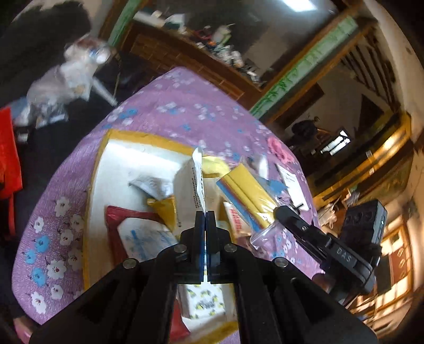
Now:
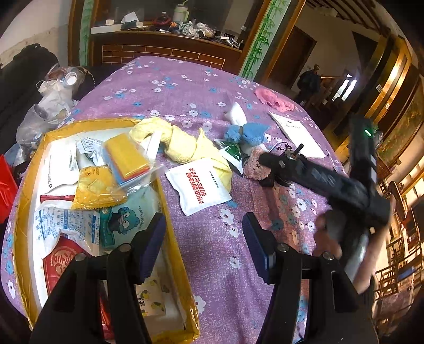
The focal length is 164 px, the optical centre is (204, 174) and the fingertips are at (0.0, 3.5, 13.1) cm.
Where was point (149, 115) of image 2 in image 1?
[198, 144]
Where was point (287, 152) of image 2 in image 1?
[291, 206]
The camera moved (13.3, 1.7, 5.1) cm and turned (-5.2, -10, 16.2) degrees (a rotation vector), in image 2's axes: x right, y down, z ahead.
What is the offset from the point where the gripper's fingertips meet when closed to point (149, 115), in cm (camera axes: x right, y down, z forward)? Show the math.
In image 1: (198, 144)
Lens distortion: too large to triangulate
Depth ≈ 29.1 cm
Right of the camera ≈ -10.7 cm
Down from the camera ≈ -11.5 cm
Offset = (right, down, depth) - fingertips = (-10.7, -11.5, 29.1) - (0.0, 3.5, 13.1) = (-10.7, -15.0, 16.0) cm
Between the fingers? no
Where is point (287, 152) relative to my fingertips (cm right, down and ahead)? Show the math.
In image 1: (291, 206)
Lens distortion: too large to triangulate
Depth ≈ 27.1 cm
Right of the camera ≈ 15.3 cm
Down from the camera ≈ -4.0 cm
Offset = (right, down, depth) - fingertips = (15.3, -4.0, 27.1) - (0.0, 3.5, 13.1) = (15.3, -7.5, 14.0) cm
Between the fingers? no
